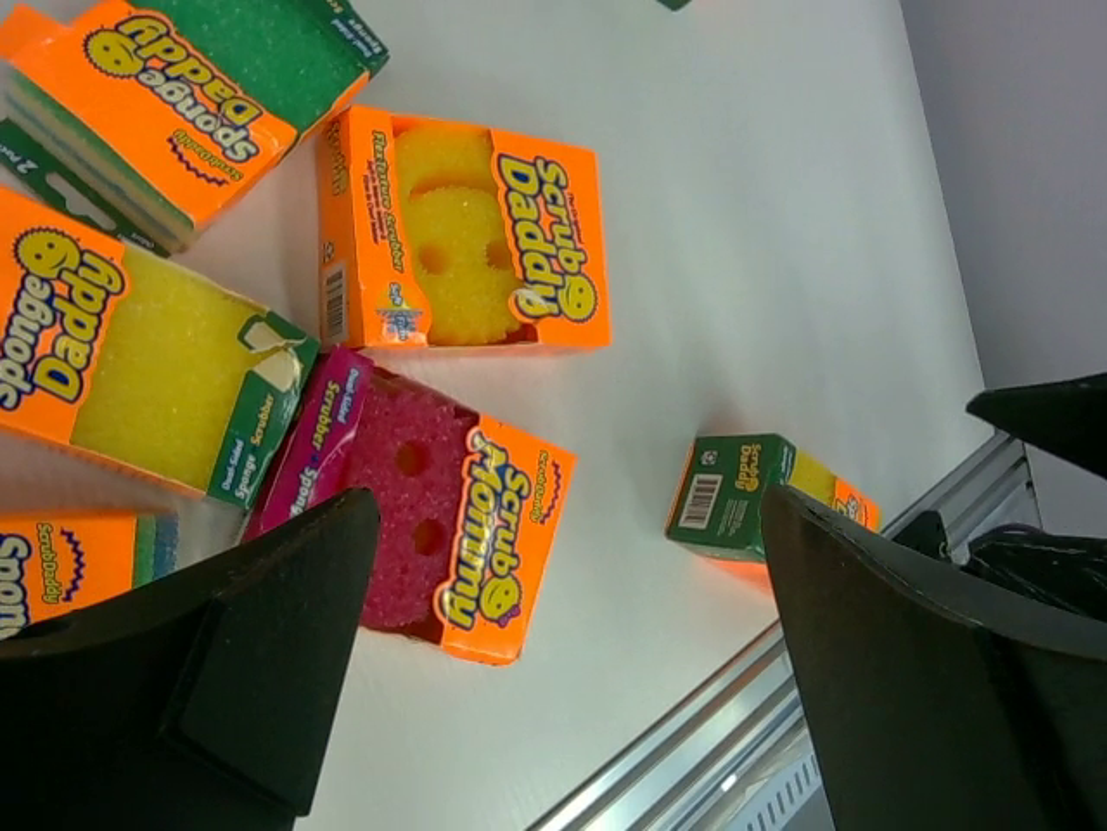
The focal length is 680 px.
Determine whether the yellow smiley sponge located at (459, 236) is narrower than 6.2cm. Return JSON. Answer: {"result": false}
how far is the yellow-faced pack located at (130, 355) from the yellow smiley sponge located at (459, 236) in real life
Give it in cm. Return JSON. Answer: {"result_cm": 14.3}
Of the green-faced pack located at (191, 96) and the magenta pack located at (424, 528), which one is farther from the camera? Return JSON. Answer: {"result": "magenta pack"}
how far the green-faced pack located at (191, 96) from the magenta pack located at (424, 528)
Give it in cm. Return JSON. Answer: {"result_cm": 18.5}
